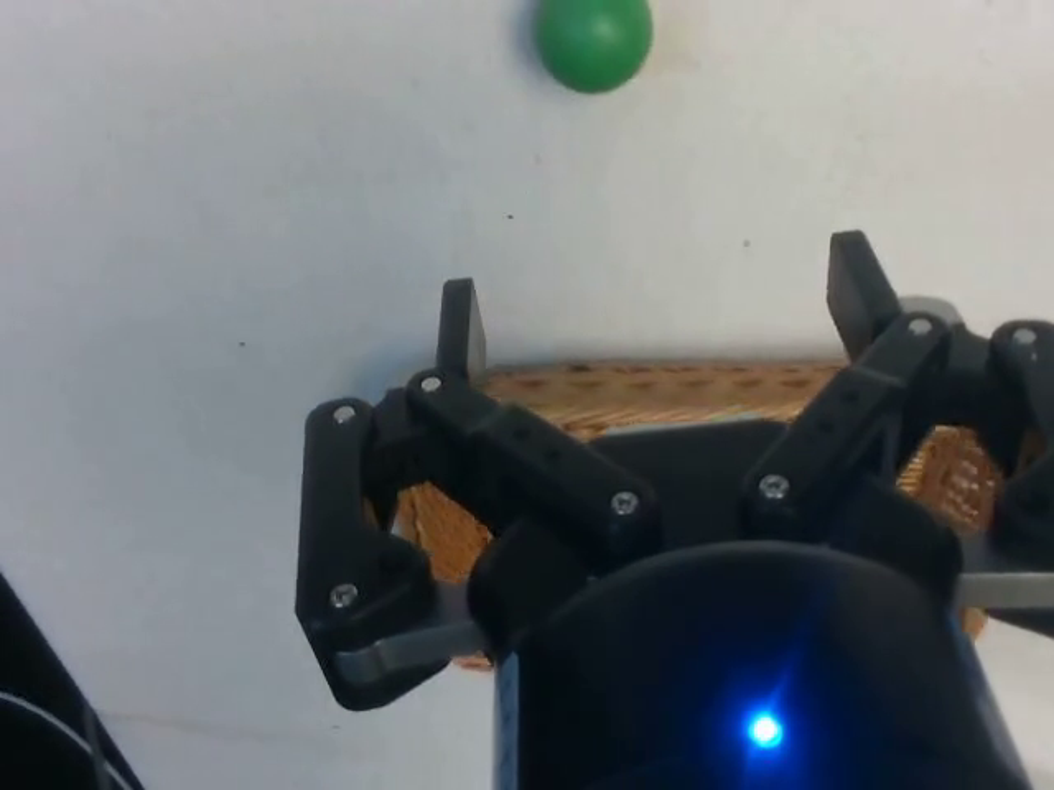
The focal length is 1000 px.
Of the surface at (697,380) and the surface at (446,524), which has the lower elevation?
The surface at (697,380).
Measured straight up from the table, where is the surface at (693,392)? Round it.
Roughly 3 cm.
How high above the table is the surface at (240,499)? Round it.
Roughly 0 cm.
